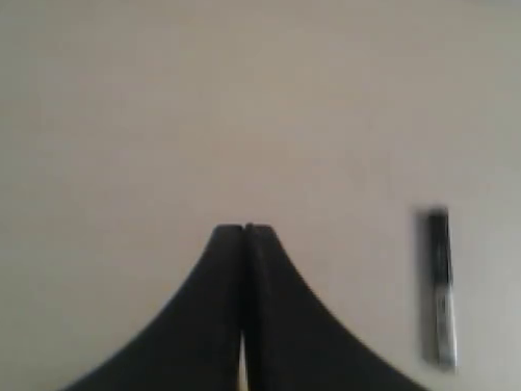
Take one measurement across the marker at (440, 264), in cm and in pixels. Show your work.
Physical size ≈ 13.3 cm
Opposite edges: (437, 208), (448, 368)
Apparent size = √((448 − 437)² + (368 − 208)²) = 160 px
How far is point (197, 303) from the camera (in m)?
0.08
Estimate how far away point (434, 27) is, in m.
0.57
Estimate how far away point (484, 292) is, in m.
0.46
